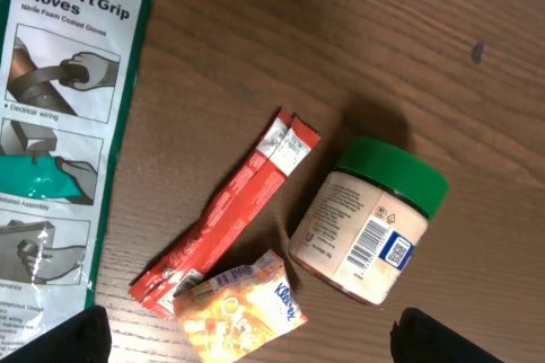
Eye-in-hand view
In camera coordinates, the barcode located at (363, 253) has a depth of 0.20 m.
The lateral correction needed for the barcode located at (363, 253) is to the right.
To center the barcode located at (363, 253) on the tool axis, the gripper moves 0.06 m right and 0.04 m down.
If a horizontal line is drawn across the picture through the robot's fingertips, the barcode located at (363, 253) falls above it.
